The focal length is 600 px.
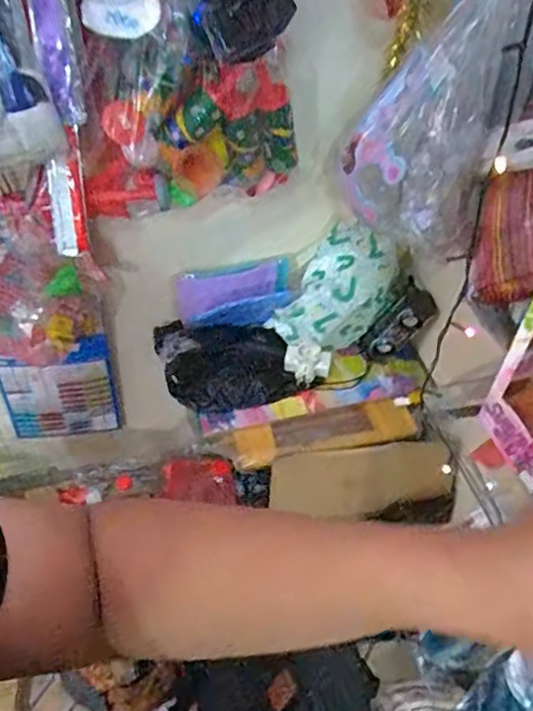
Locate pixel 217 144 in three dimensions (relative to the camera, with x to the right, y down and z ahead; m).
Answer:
(-0.074, -0.318, 0.882)

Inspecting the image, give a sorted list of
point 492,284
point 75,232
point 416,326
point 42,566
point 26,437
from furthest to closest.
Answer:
point 26,437 > point 416,326 > point 75,232 > point 492,284 > point 42,566

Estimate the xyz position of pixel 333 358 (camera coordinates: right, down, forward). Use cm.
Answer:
(13.7, 0.4, 124.8)

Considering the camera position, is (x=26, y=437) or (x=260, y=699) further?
(x=26, y=437)

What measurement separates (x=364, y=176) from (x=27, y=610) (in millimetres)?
717

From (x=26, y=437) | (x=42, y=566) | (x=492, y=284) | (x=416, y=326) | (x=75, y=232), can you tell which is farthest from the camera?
(x=26, y=437)

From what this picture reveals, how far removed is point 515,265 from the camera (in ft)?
2.284

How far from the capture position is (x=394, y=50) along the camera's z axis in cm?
90.6

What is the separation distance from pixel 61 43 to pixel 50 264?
0.455 m

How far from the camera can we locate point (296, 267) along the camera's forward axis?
48.68 inches

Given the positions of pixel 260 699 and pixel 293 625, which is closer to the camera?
pixel 293 625

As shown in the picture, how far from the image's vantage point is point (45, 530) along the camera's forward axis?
13.27 inches

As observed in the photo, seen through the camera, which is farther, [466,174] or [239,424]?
[239,424]

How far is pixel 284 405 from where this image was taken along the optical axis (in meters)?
1.206

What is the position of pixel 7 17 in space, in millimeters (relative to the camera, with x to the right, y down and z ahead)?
(-350, -457, 770)

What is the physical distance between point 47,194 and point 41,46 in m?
0.212

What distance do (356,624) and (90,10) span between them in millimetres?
741

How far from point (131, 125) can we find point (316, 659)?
1.083 m

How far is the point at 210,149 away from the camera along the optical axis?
884 millimetres

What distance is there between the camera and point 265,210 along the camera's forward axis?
118.1 cm

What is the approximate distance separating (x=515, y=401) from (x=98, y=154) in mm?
635

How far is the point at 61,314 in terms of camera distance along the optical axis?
3.653 feet

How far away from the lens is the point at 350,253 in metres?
1.191
